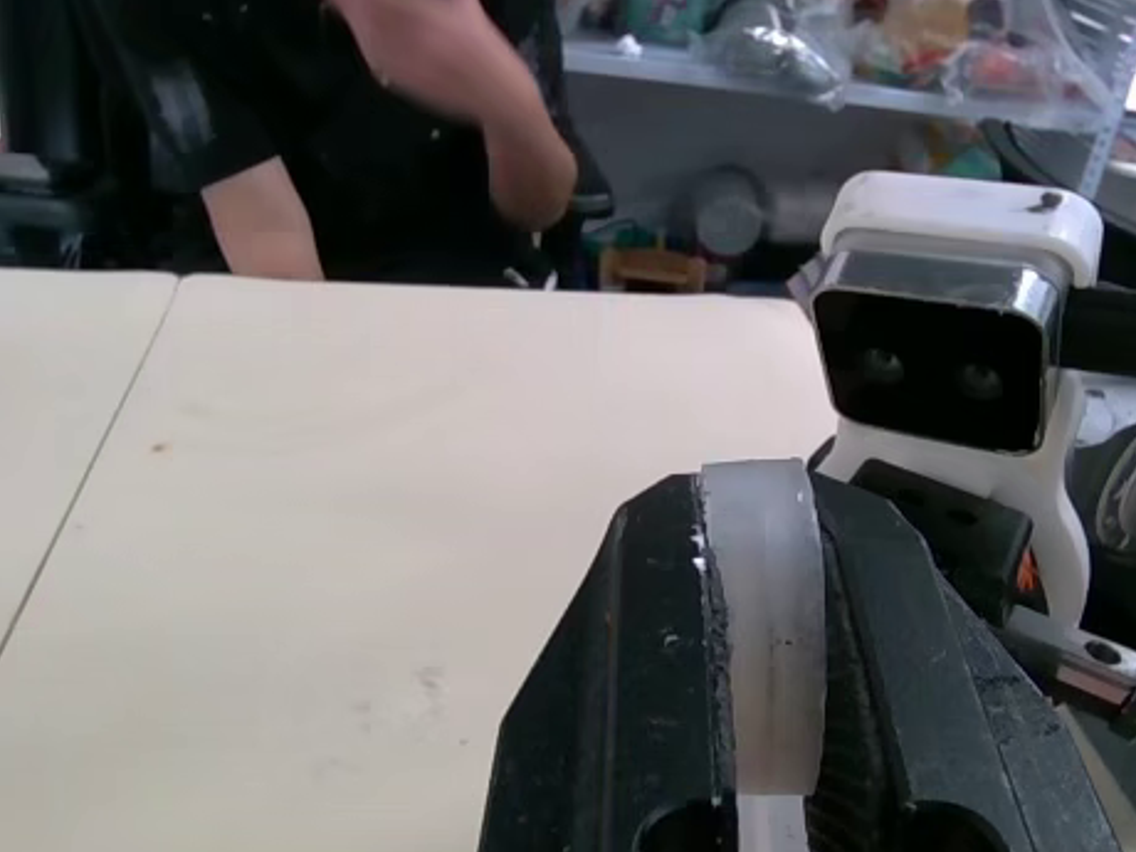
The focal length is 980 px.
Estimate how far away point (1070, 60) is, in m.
1.426
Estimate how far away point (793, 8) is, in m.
1.382
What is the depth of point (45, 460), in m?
0.401
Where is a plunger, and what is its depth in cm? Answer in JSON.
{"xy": [764, 628], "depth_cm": 7.8}
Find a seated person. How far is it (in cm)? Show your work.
Position in the image: (329, 60)
Endpoints: (119, 60), (561, 60)
Apparent size = 561 − 119 = 442 px
Real size ≈ 37.7 cm
Distance = focal length × real size ÷ apparent size = 980 × 37.7 ÷ 442 = 83.6 cm
